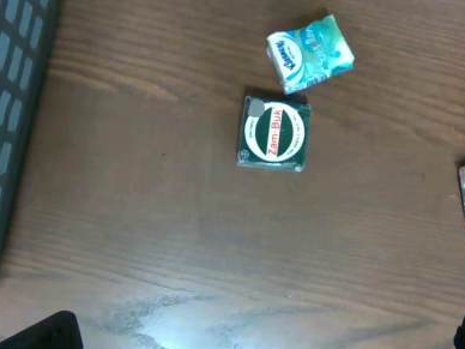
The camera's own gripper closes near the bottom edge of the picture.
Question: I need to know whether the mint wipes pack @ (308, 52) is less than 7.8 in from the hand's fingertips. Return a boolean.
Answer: false

